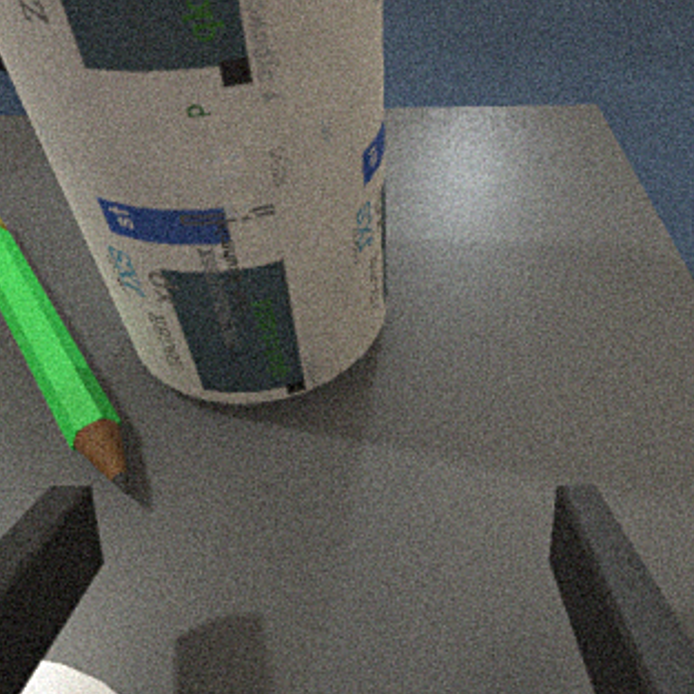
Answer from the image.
| the pencil located at x=47, y=347 depth estimate (inches) | 6.0 |
| camera range to pixel x=315, y=129 (inches) | 4.0 |
| camera range to pixel x=675, y=202 (inches) | 7.6 |
| pixel x=34, y=630 distance from lens (inches) | 3.4 |
| d(pixel x=315, y=129, pixel x=34, y=630) (inches) | 3.2 |
| estimated depth of pixel x=486, y=535 (inches) | 4.9 |
